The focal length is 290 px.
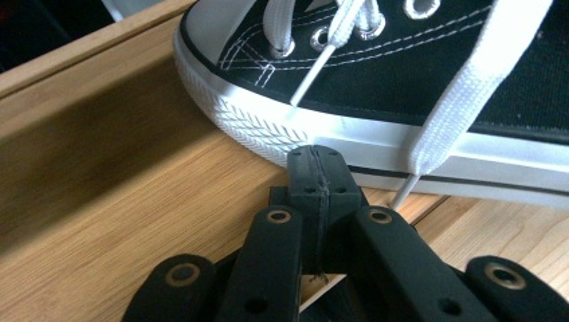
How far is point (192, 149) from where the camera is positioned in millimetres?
139

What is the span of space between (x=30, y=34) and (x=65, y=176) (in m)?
1.33

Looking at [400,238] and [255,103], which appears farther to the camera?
[255,103]

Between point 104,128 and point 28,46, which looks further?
point 28,46

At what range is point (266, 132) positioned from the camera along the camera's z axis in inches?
4.59

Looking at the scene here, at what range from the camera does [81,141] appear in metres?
0.15

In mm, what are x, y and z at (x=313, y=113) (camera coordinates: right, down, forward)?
(11, -18, 109)

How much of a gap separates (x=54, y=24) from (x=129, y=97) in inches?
50.69

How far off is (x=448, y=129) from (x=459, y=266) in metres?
0.23

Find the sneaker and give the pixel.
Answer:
(415, 81)

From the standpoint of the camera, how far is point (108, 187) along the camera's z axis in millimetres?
133

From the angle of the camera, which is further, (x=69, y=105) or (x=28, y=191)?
(x=69, y=105)

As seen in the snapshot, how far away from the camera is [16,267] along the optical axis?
117 mm

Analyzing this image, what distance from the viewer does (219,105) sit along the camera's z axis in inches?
4.71

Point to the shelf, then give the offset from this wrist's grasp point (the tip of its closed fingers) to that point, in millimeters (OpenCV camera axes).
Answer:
(121, 201), offset (-82, 16, 16)

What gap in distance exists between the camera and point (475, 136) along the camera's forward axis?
101 mm

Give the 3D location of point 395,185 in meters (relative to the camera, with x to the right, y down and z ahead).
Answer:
(0.040, 0.009, 0.106)

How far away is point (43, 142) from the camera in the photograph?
156 millimetres

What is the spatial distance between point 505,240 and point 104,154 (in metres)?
0.33
